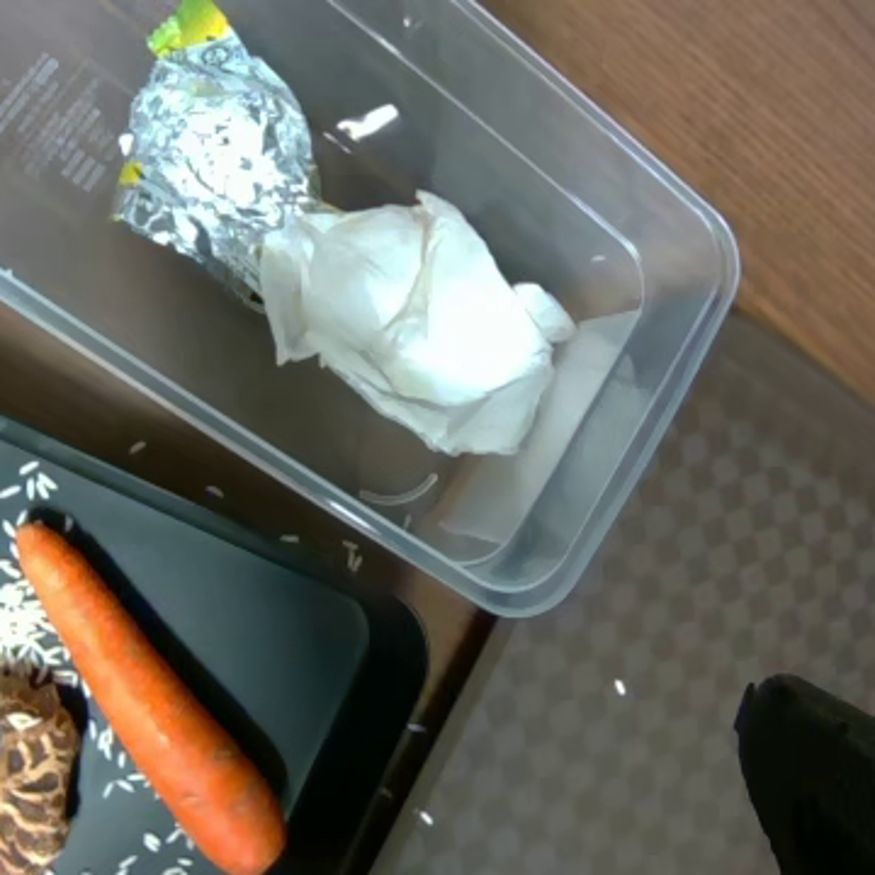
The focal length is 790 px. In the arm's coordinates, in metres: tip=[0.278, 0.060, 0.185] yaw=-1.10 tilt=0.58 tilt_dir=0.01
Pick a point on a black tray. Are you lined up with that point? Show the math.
Black tray: pixel (275, 621)
Going straight down, the gripper lands at: (217, 559)
Gap right in the image: about 0.021 m
Gap up in the image: about -0.023 m
Image right, in the arm's axes = (cos(yaw), sin(yaw)) = (cos(-1.10), sin(-1.10)) = (0.454, -0.891)
Image up, in the arm's axes = (-sin(yaw), cos(yaw)) = (0.891, 0.454)
Move = gap right * image right + gap up * image up = 0.021 * (0.454, -0.891) + (-0.023) * (0.891, 0.454) = (-0.011, -0.029) m
New position = tip + move = (0.278, 0.060) + (-0.011, -0.029) = (0.267, 0.031) m
Distance to move = sqrt((-0.011)^2 + (-0.029)^2) = 0.031 m
Lined up (within 0.02 m)? 0.031 >= 0.02, so no
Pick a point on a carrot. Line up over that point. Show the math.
Carrot: pixel (210, 786)
Going straight down, the gripper lands at: (217, 559)
Gap right in the image: about -0.003 m
Gap up in the image: about -0.070 m
Image right, in the arm's axes = (cos(yaw), sin(yaw)) = (cos(-1.10), sin(-1.10)) = (0.454, -0.891)
Image up, in the arm's axes = (-sin(yaw), cos(yaw)) = (0.891, 0.454)
Move = gap right * image right + gap up * image up = -0.003 * (0.454, -0.891) + (-0.070) * (0.891, 0.454) = (-0.064, -0.029) m
New position = tip + move = (0.278, 0.060) + (-0.064, -0.029) = (0.214, 0.031) m
Distance to move = sqrt((-0.064)^2 + (-0.029)^2) = 0.070 m
Already lined up (within 0.02 m)? 0.070 >= 0.02, so no
